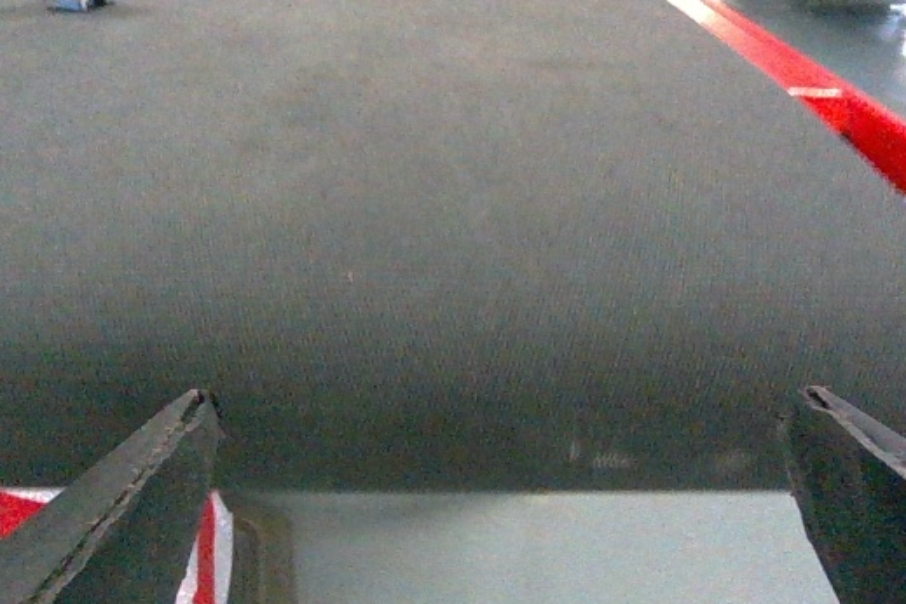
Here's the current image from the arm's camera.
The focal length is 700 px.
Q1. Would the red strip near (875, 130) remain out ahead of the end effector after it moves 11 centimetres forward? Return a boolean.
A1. True

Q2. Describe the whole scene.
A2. Two dark, worn gripper jaws reach in from the lower left and lower right, with a wide, mostly bare surface ahead of them. Beyond its near edge is a paler area, with striped material at the lower left. More bright striping runs along the upper right, and a small object is cut off at the top left.

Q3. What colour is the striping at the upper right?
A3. Red and white

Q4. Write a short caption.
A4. An open gripper faces a bare, dark surface with nothing between its jaws.

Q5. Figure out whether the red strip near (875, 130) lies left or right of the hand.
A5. Right

